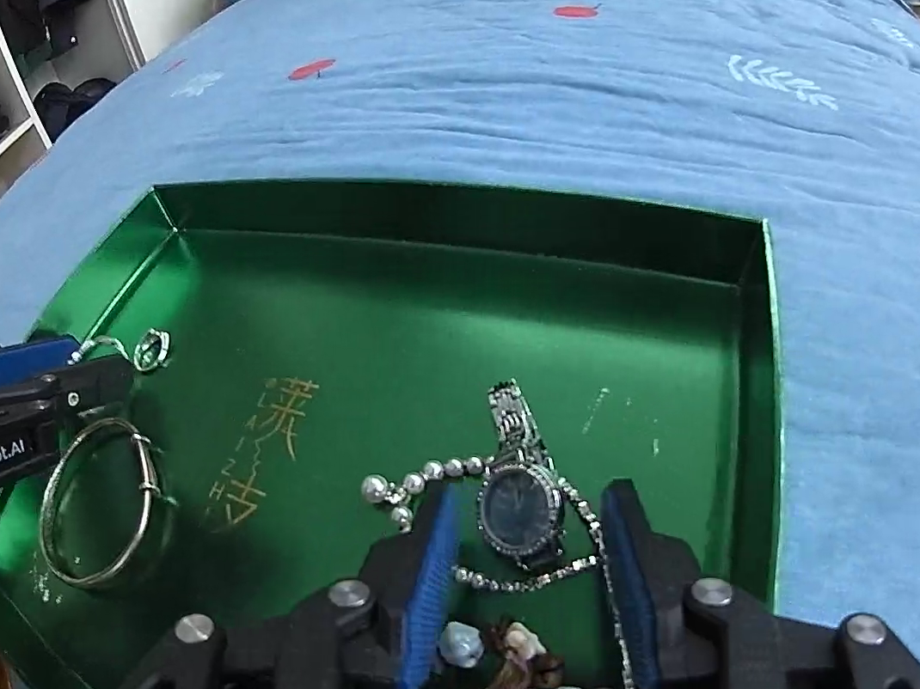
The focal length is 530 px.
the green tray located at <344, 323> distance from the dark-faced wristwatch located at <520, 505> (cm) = 10.3
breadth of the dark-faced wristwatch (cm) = 1.8
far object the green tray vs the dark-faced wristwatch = green tray
